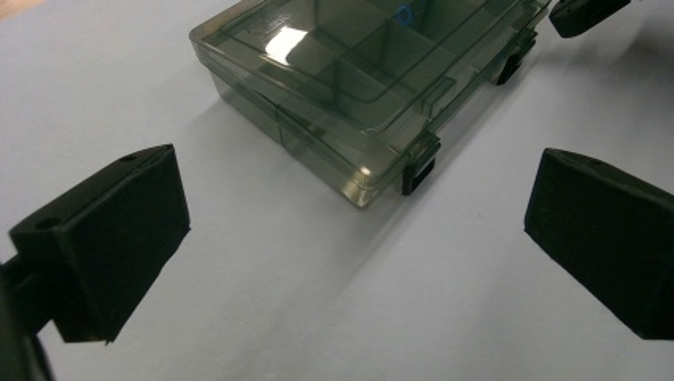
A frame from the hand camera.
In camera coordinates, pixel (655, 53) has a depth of 274 mm.
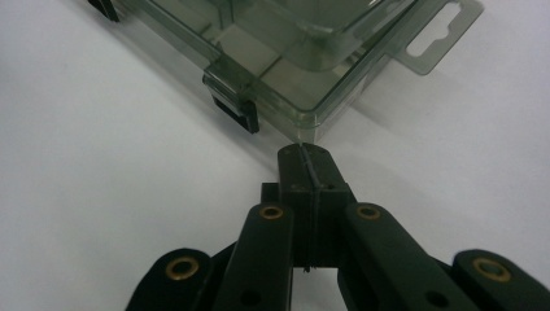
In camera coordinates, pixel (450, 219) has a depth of 120 mm.
